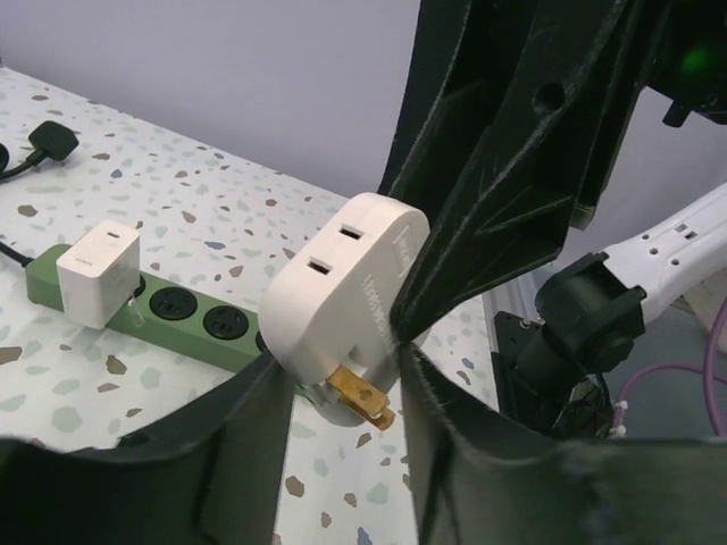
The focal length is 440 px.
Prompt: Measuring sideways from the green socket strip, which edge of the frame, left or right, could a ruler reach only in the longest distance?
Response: right

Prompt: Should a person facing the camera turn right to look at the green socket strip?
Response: yes

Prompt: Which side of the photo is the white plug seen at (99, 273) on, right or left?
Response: left

